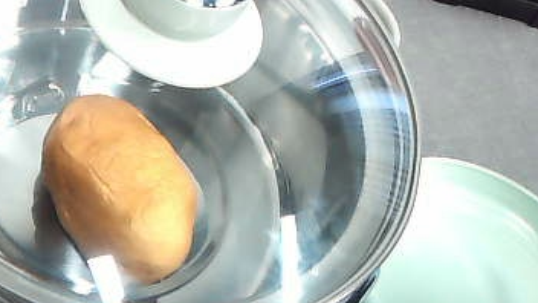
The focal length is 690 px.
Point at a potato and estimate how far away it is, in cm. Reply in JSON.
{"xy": [118, 179], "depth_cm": 29.6}
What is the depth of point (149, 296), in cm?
34.4
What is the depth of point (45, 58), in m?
0.380
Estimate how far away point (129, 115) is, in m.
0.316
